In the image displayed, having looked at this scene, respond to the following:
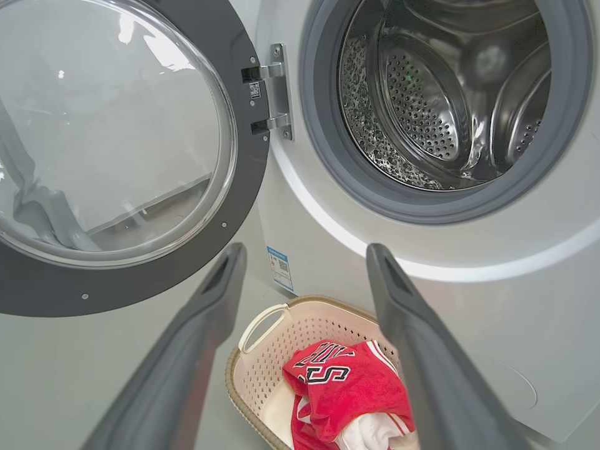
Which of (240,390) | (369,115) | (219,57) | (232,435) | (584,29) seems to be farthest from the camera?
(369,115)

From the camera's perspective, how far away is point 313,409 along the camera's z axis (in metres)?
0.384

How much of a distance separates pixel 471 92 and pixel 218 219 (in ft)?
1.771

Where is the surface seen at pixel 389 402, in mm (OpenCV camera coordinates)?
(118, 235, 409)

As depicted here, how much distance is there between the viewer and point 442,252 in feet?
1.324

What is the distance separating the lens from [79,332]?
678 millimetres

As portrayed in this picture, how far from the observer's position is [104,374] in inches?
23.06

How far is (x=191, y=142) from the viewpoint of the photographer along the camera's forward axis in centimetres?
34.6

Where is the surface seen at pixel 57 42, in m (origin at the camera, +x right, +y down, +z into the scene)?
(-0.207, -0.156, 0.248)

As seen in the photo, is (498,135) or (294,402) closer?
(294,402)

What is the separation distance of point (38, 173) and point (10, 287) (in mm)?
127

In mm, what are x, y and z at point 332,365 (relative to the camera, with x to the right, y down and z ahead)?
(42, 185, 407)

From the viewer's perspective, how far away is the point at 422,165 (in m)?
0.721

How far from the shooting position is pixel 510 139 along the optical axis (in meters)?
0.585

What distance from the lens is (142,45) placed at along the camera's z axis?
11.11 inches

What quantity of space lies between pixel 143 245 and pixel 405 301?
0.302m

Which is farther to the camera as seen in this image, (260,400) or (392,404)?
(260,400)

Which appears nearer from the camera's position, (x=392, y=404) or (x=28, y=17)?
(x=28, y=17)

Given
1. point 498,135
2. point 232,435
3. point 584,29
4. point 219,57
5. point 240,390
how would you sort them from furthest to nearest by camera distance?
point 498,135 > point 232,435 > point 240,390 > point 219,57 > point 584,29

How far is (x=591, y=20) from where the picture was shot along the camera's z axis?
221 millimetres

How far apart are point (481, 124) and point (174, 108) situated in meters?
0.582

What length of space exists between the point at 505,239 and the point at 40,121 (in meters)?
0.478

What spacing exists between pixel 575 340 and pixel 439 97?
0.501 m
